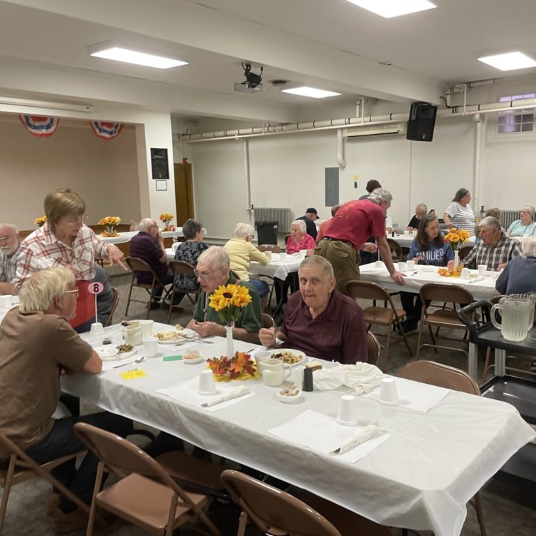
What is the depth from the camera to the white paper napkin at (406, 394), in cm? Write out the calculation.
Edge pixels: (366, 396), (449, 390)
Real span across the line of sight ~ 34.9 cm
Span in the image = sqrt((449 - 366)**2 + (396 - 390)**2) = 83 px
Focal length ~ 520 px
Distance = focal length * real span / span in the image = 520 * 34.9 / 83 = 218.7 cm
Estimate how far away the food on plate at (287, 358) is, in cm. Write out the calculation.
Edge pixels: (271, 355), (304, 359)
Real span across the line of sight ~ 16.3 cm
Span in the image = sqrt((304 - 271)**2 + (359 - 355)**2) = 33 px
Distance = focal length * real span / span in the image = 520 * 16.3 / 33 = 256.8 cm
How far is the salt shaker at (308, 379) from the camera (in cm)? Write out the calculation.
Edge pixels: (309, 367), (307, 392)
Real span across the line of sight ~ 10.7 cm
Span in the image = sqrt((309 - 307)**2 + (392 - 367)**2) = 25 px
Distance = focal length * real span / span in the image = 520 * 10.7 / 25 = 222.6 cm
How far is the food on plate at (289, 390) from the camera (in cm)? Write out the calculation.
Edge pixels: (278, 391), (301, 391)
Real span across the line of sight ~ 9.6 cm
Span in the image = 301 - 278 = 23 px
Distance = focal length * real span / span in the image = 520 * 9.6 / 23 = 217.0 cm
